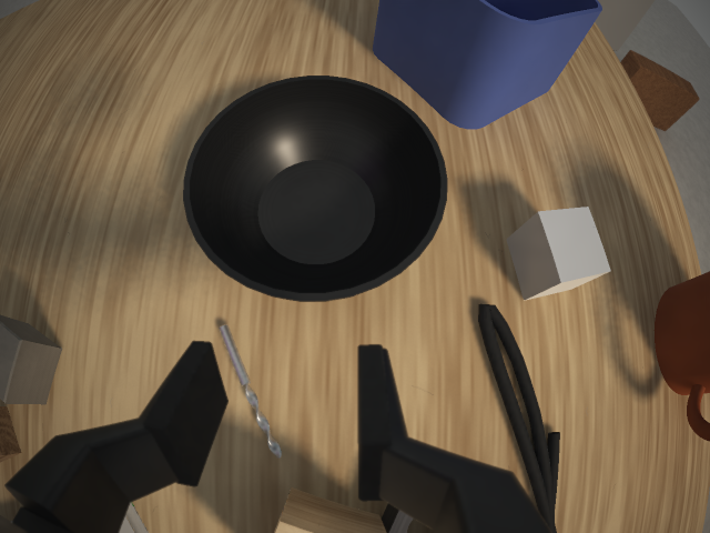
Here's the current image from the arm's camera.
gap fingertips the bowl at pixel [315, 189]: 118mm
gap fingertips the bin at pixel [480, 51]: 175mm
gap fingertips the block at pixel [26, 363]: 151mm
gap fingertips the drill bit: 75mm
